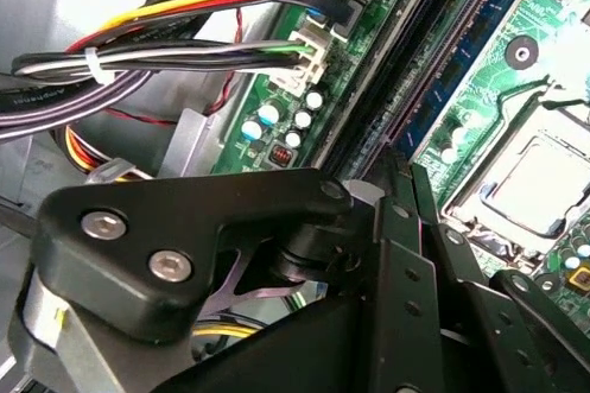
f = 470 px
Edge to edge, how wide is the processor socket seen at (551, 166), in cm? about 6 cm
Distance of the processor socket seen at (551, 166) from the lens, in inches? about 7 in
